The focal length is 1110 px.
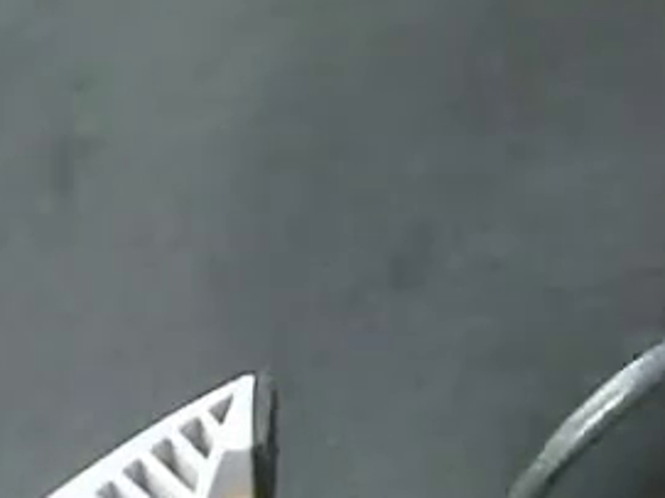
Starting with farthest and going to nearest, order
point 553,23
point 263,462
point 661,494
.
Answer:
point 553,23 → point 661,494 → point 263,462

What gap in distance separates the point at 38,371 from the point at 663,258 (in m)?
0.10

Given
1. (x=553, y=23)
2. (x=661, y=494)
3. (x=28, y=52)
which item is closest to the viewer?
(x=661, y=494)

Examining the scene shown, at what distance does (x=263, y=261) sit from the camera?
7.07 inches

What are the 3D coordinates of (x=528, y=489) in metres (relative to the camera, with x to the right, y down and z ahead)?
(0.028, 0.034, 0.159)

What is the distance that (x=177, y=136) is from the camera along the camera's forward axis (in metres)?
0.19

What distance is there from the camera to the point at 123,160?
0.624 ft

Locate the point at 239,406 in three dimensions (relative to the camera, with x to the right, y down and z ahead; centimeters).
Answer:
(-1.0, 1.7, 11.9)

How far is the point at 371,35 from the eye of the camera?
0.18m

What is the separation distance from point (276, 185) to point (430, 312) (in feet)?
0.11

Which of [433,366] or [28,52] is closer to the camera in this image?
[433,366]

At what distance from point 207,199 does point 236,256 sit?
0.01 metres

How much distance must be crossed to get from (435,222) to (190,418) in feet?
0.23

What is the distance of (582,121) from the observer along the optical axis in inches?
6.81

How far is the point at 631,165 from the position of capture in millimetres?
170

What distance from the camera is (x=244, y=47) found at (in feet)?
0.62

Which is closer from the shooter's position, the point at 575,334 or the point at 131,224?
the point at 575,334

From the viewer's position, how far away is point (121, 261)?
18.6 cm

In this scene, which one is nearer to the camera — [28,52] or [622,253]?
[622,253]

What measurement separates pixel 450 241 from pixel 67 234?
0.07 m

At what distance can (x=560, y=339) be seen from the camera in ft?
0.54

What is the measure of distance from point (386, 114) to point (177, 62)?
3.9 cm

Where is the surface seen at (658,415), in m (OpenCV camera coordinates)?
(0.046, 0.024, 0.160)
